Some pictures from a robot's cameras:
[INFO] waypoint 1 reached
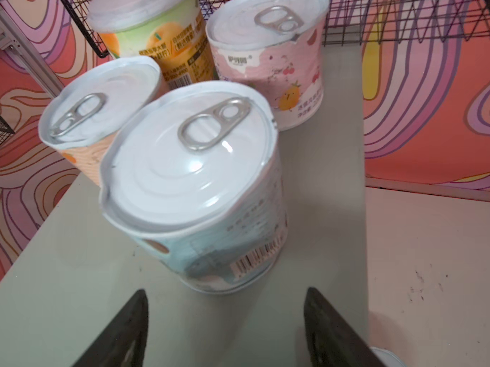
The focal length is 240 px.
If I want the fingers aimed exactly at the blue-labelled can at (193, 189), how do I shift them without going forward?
Approximately 9 mm to the left and 43 mm up.
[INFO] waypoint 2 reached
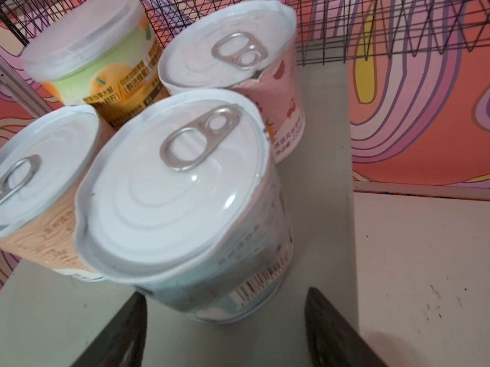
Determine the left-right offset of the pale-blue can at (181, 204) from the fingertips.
Something like 11 mm to the left.
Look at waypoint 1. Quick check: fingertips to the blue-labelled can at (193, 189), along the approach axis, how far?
8 mm in the pointing direction.
